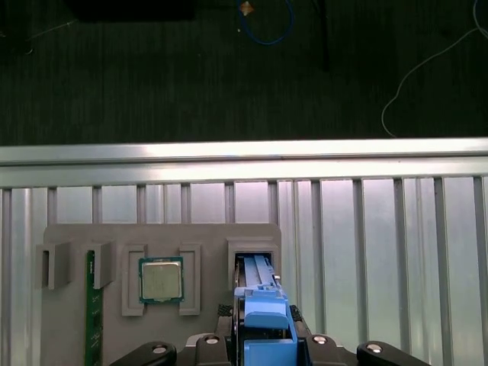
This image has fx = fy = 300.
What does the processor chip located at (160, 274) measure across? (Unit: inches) About 1.4 in.
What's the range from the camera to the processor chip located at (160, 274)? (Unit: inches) About 9.8 in.
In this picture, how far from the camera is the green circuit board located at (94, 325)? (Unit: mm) About 243 mm.
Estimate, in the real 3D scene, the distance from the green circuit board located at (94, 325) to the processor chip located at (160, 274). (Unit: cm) About 6.7 cm.
